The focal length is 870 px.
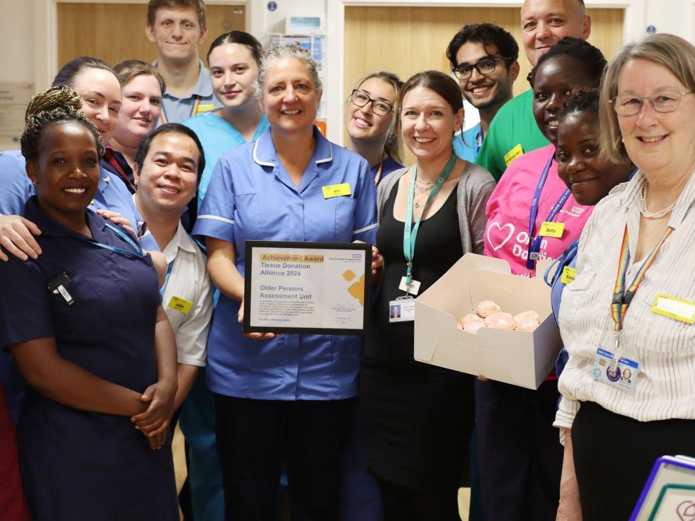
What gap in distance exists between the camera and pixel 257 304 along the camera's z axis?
93.4 inches

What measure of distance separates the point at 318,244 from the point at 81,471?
2.69ft

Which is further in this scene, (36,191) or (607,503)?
(36,191)

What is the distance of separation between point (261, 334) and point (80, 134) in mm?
766

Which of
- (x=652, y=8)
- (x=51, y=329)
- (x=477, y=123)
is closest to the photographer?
(x=51, y=329)

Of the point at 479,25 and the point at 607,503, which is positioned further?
the point at 479,25

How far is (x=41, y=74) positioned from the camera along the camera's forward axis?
5143 millimetres

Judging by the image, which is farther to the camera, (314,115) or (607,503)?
(314,115)

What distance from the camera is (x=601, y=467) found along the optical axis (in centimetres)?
157

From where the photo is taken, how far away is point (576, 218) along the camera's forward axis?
209cm

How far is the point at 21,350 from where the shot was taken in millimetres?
1945

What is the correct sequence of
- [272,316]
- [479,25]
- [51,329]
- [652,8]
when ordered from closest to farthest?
[51,329] → [272,316] → [479,25] → [652,8]

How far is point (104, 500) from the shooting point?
205cm

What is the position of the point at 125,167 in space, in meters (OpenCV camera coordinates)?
(-0.75, -0.31, 2.95)

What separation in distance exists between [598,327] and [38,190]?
1.30 meters

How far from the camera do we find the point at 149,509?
2.13 meters

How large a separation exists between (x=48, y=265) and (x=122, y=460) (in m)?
0.50

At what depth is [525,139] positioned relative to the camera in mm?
2652

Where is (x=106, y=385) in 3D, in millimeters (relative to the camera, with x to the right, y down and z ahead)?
(-565, 293, 2042)

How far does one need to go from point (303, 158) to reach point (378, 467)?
0.94 meters

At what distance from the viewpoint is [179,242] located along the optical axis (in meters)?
2.69

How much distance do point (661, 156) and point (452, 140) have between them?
1.13 metres

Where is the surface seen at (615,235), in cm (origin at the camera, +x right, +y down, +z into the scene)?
(51, -5, 164)
